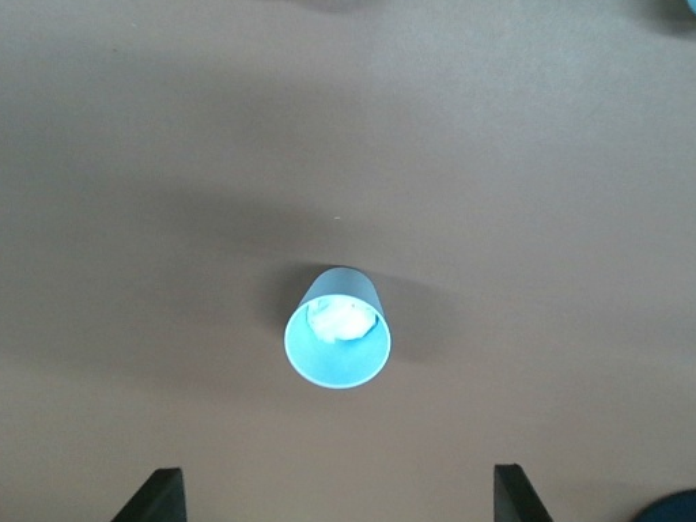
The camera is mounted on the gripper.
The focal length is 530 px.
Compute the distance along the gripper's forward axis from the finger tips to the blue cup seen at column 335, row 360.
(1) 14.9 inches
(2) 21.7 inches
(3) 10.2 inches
(3)
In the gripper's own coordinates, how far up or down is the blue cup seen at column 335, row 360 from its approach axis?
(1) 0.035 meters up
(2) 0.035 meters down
(2)
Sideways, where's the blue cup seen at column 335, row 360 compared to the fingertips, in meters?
0.019 meters left
